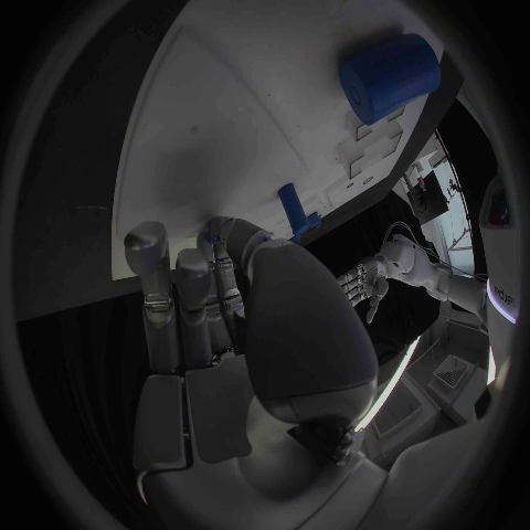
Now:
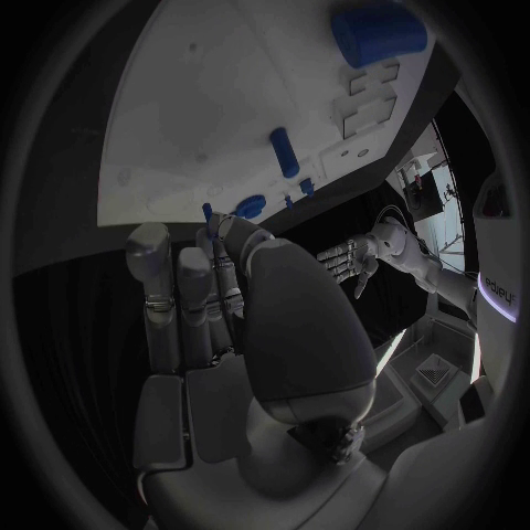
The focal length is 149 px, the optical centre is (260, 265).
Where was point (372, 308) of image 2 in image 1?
[385, 320]
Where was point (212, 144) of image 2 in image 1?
[220, 209]
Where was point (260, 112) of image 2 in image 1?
[266, 175]
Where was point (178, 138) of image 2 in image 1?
[186, 211]
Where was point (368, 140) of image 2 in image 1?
[373, 169]
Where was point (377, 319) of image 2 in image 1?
[390, 330]
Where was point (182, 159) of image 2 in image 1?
[192, 226]
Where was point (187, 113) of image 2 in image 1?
[193, 190]
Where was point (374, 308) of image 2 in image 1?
[387, 320]
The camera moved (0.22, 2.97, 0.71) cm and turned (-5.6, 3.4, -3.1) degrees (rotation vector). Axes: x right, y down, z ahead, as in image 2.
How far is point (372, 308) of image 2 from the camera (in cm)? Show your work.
In image 1: (385, 320)
Lens distortion: too large to triangulate
Depth ≈ 107.3 cm
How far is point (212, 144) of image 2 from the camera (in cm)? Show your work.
In image 1: (220, 209)
Lens distortion: too large to triangulate
Depth ≈ 10.2 cm
